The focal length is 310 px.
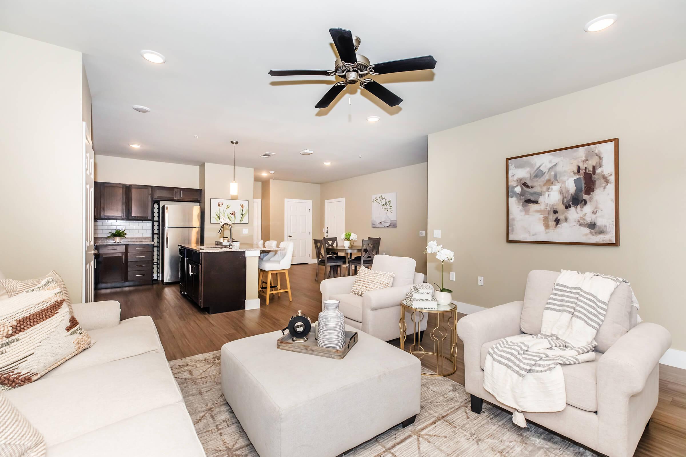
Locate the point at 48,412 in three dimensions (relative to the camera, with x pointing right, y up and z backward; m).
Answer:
(-1.10, -0.69, -1.18)

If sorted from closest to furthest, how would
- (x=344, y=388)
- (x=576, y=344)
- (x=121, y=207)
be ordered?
(x=344, y=388) < (x=576, y=344) < (x=121, y=207)

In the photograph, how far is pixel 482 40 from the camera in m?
2.37

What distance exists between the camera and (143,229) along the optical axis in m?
6.71

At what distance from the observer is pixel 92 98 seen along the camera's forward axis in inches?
139

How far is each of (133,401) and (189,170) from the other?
6812 mm

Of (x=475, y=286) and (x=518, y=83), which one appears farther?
(x=475, y=286)

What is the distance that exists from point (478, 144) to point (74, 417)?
4.45 meters

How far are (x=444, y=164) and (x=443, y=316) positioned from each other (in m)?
2.13

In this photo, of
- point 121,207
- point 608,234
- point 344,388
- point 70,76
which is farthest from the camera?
point 121,207

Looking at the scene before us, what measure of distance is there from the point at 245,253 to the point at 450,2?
3777 mm

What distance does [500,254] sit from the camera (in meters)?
3.93

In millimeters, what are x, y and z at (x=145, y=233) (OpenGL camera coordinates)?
(-4224, -107, -6715)

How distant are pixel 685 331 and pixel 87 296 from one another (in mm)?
5321

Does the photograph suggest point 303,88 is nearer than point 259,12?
No

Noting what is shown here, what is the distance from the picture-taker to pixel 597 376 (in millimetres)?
1529

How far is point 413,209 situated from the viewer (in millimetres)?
7117

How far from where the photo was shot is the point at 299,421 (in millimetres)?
1418

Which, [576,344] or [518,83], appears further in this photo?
[518,83]

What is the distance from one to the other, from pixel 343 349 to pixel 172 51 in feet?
8.70

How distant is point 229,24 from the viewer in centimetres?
221

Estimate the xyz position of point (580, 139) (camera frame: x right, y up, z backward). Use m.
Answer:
(2.45, 0.91, -3.24)

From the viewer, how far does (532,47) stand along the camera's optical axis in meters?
2.46
